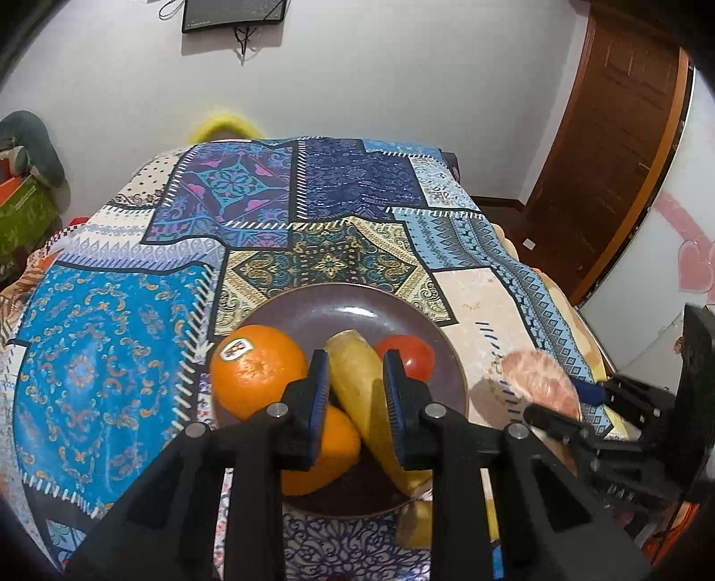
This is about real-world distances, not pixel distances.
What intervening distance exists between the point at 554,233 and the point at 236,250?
2.096 meters

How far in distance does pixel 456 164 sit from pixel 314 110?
76.6 cm

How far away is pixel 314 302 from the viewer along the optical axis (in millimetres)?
243

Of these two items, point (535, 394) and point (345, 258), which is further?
point (345, 258)

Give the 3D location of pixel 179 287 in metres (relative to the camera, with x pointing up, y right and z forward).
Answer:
(0.001, -0.175, 0.228)

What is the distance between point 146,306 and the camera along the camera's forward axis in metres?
0.210

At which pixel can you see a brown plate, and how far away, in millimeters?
[340,297], 250 millimeters

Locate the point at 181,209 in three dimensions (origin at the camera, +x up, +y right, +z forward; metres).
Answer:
(0.103, -0.233, 0.297)

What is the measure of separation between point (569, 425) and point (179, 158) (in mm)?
576

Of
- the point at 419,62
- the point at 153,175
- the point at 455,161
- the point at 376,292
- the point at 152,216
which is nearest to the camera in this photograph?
the point at 376,292

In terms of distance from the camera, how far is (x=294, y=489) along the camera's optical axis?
120mm

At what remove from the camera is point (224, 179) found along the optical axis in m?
0.363

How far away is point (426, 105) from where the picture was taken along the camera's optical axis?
1.154 meters

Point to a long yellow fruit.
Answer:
(358,393)

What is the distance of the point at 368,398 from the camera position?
14.1cm

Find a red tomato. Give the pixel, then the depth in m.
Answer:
(411, 358), 0.181 m

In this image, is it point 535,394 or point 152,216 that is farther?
point 152,216

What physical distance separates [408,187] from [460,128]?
49.12 inches

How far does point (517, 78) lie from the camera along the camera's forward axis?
3.589 feet

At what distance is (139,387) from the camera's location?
16.1 cm

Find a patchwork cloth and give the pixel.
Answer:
(112, 358)

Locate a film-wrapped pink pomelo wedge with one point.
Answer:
(536, 385)
